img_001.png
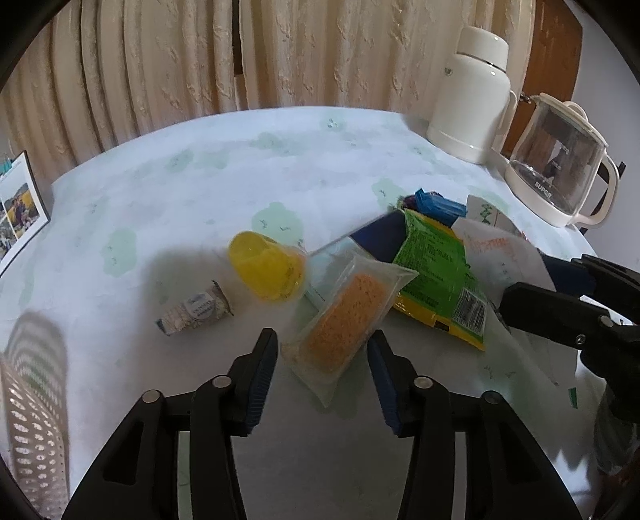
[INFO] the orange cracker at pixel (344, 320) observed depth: 120 mm.
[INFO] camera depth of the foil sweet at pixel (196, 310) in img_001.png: 130 mm.
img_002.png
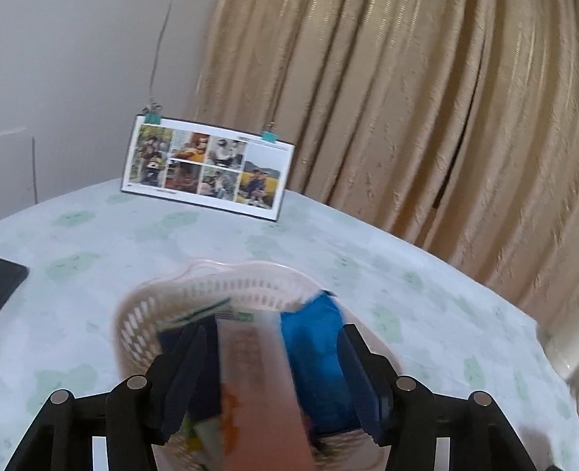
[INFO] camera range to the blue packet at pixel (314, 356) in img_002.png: 163 mm.
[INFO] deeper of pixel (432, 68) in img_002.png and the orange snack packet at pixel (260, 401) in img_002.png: Pixel (432, 68) in img_002.png.
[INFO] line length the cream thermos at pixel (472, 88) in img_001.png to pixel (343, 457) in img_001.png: 455 mm.
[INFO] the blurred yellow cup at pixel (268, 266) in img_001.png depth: 133 mm.
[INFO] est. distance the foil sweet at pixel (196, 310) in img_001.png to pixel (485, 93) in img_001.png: 451 mm.
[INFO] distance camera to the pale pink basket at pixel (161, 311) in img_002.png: 176 mm.
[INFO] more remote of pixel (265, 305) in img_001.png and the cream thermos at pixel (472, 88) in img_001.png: The cream thermos at pixel (472, 88) in img_001.png.
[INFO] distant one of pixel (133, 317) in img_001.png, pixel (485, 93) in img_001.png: Pixel (485, 93) in img_001.png.
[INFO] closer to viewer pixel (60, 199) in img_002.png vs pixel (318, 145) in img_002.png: Pixel (60, 199) in img_002.png.
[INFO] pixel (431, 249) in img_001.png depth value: 153 mm.
